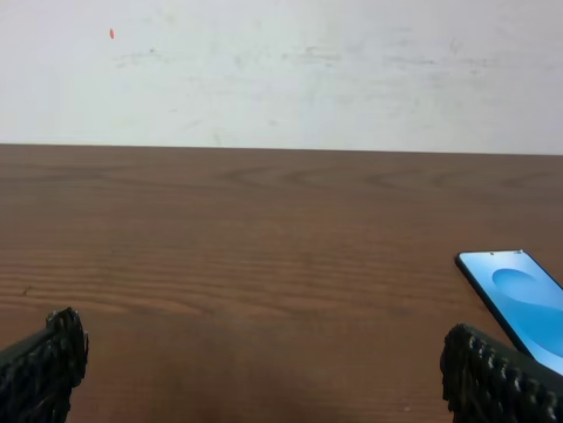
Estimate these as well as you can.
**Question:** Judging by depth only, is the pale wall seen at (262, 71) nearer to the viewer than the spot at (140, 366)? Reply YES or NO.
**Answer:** NO

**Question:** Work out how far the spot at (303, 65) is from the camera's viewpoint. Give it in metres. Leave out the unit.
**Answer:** 0.554

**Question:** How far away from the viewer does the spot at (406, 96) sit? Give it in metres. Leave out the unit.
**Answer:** 0.584

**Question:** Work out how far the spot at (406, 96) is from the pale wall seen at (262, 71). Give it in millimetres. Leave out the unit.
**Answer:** 221

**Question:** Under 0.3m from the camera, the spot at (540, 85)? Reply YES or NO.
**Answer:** NO

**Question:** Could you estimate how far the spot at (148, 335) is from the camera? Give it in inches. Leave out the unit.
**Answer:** 11.6

